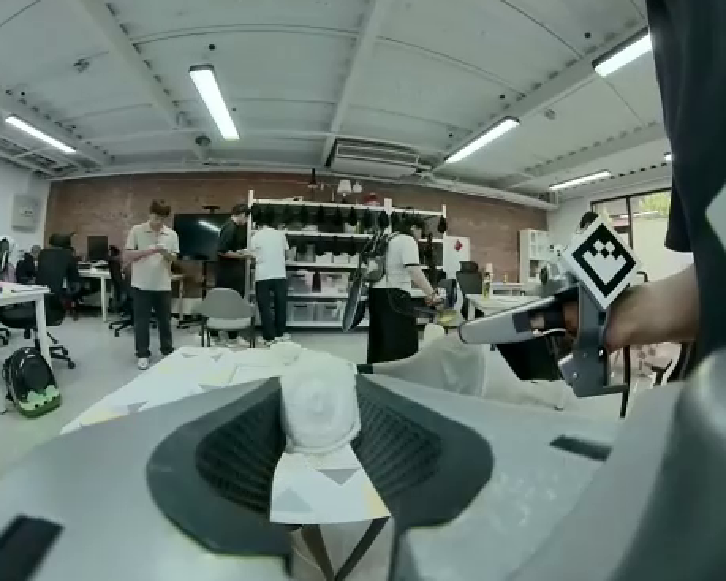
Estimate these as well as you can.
What depth does the camera see point x=514, y=273 at? No need to be exact. Around 5.1 meters.
What depth does the camera see point x=103, y=347 at? No need to be exact. Around 1.7 meters.
What depth does the camera see point x=334, y=262 at? No need to be exact. Around 3.4 meters.
What depth does the camera see point x=255, y=233 at? No need to be exact. Around 2.6 meters.
What depth does the camera see point x=437, y=181 at? No need to be exact. Around 4.0 meters.
What depth does the camera see point x=486, y=225 at? No need to be exact. Around 4.8 meters.
Need depth of point x=331, y=121 from the camera. No need to be exact. Around 2.6 meters.
